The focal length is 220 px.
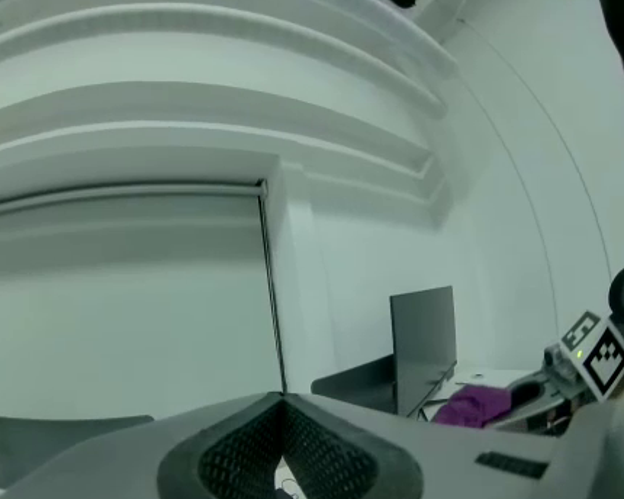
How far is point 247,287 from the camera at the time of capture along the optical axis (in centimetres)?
81.8

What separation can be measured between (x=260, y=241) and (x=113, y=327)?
65.2 centimetres

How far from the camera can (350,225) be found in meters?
0.920

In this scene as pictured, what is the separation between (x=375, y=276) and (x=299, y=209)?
415 millimetres

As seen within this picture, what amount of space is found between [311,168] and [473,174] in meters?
0.989

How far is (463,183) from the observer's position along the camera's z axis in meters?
1.204

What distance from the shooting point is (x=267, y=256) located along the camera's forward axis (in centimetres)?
90.3

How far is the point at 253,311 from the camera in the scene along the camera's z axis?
800 millimetres

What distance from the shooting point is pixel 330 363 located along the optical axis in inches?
25.78

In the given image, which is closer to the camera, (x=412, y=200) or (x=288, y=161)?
(x=288, y=161)

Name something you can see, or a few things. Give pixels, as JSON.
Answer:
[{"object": "cloth", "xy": [481, 403]}]

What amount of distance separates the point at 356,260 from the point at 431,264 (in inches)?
22.07

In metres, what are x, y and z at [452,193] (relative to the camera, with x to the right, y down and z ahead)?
(0.850, -0.357, 1.251)

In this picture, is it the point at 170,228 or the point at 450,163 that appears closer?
the point at 170,228

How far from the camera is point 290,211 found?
0.776 m

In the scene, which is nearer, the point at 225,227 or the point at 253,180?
the point at 225,227

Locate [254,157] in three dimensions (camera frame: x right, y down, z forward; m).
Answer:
(-0.211, -0.358, 0.807)

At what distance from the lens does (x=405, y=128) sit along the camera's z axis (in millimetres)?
1224
